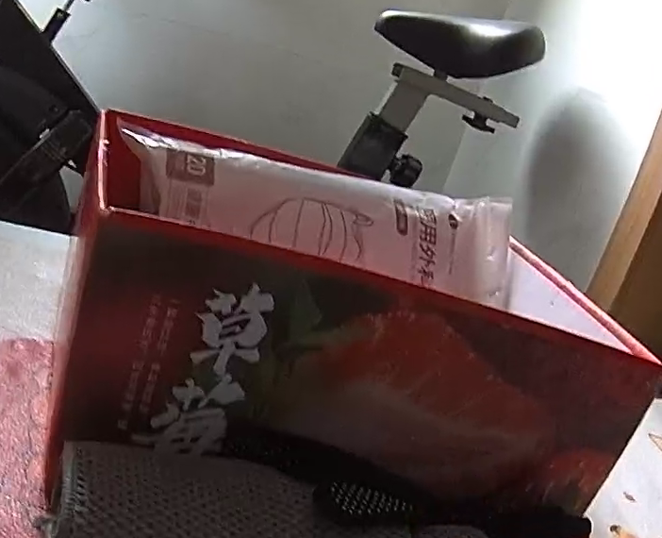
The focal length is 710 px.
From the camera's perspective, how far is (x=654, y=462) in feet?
1.903

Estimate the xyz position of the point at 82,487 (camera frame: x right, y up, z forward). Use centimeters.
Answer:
(-8.5, -7.5, 22.3)

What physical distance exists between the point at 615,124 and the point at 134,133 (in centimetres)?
69.5

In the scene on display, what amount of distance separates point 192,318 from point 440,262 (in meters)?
0.268

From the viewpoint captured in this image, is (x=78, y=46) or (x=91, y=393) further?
(x=78, y=46)

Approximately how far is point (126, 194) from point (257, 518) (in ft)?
0.790

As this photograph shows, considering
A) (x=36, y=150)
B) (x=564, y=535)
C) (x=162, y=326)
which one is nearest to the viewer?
(x=162, y=326)

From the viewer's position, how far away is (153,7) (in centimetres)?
113.3

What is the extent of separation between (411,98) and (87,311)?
81.7 cm

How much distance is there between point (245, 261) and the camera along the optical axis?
0.262 m

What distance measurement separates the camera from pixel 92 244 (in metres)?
0.244

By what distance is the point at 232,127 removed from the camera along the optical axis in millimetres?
1230

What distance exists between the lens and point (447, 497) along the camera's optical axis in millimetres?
335

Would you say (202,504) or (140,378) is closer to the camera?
(202,504)

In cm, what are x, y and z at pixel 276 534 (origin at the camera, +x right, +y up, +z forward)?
(-1.8, -9.6, 24.3)

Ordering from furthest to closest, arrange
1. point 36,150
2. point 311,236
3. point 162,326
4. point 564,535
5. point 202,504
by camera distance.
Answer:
point 36,150, point 311,236, point 564,535, point 162,326, point 202,504

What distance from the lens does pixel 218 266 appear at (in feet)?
0.851

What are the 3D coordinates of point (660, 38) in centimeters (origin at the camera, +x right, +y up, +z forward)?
(44.2, 31.3, 82.0)

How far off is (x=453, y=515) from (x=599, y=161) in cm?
71.2

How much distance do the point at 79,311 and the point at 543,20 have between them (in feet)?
3.580

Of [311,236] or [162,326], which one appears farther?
[311,236]

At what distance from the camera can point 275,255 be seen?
0.265 m

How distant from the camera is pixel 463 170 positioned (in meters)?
1.298
